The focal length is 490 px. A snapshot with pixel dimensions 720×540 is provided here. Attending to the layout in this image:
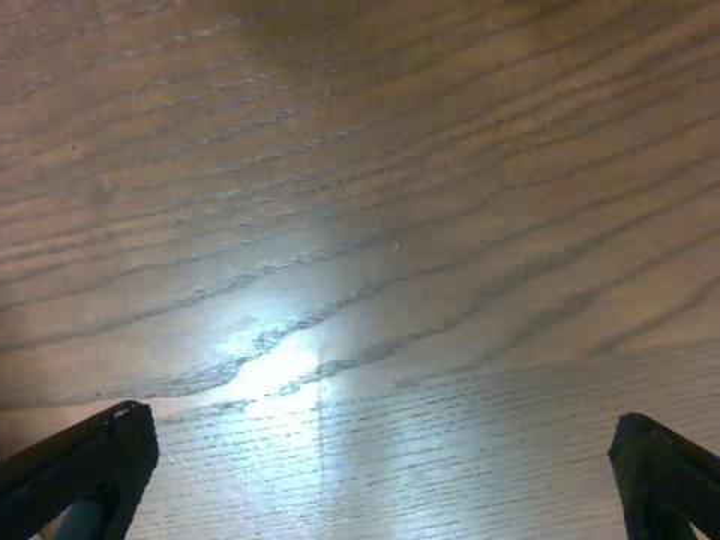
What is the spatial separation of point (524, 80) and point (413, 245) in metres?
0.067

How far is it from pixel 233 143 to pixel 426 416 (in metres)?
0.133

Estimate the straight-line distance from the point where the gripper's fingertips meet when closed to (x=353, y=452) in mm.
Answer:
128

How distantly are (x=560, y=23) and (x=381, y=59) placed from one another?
5.8 centimetres

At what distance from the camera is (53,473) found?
0.072 metres

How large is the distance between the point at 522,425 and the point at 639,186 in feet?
0.352

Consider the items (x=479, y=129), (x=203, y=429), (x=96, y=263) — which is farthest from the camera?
(x=203, y=429)

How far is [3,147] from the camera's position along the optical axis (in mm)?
174

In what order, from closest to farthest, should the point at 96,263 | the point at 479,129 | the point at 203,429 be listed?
the point at 479,129 < the point at 96,263 < the point at 203,429

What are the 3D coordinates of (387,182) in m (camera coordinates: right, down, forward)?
(0.010, -0.031, 0.172)

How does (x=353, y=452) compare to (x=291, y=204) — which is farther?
(x=353, y=452)

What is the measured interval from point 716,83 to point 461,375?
13.7 cm

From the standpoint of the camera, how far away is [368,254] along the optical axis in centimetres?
18.2

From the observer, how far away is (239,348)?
0.651ft

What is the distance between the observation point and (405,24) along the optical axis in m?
0.154

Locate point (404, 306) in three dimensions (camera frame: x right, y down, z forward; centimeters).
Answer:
(1.7, 1.4, 18.9)

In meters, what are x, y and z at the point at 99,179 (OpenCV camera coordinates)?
(-0.093, -0.032, 0.177)

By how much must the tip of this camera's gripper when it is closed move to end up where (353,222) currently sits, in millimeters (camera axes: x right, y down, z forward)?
(-6, -52, 83)

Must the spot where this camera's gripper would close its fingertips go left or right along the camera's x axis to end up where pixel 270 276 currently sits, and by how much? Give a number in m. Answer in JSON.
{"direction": "left", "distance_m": 0.037}

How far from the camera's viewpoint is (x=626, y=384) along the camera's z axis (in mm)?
197

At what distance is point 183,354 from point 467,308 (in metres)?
0.116

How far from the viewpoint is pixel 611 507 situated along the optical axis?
0.721 feet

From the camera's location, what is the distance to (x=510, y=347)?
0.193 m

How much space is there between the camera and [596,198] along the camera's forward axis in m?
0.171

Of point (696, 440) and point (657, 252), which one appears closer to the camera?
point (657, 252)

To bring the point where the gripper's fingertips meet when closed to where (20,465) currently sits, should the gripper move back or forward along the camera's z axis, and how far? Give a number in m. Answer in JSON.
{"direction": "back", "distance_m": 0.023}

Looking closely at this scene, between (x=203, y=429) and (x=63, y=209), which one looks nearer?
(x=63, y=209)
